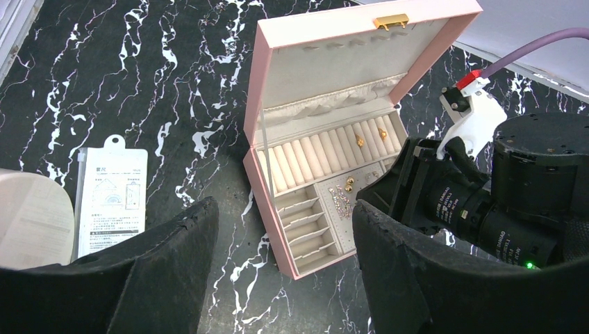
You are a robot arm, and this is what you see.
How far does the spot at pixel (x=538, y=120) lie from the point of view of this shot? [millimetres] Approx. 202 millimeters.
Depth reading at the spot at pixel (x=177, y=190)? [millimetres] Approx. 417 millimeters.
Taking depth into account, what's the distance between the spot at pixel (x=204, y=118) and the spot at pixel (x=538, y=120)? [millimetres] Approx. 386 millimeters.
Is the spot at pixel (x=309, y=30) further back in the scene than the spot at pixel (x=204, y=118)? No.
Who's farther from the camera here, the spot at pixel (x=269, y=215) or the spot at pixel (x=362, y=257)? The spot at pixel (x=269, y=215).
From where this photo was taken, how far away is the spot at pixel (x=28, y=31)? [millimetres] Approx. 402 millimeters.
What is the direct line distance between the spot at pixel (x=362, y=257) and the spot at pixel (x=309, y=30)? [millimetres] Approx. 179 millimeters.
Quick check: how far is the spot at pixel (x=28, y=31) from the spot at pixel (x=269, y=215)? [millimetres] Approx. 410 millimeters.
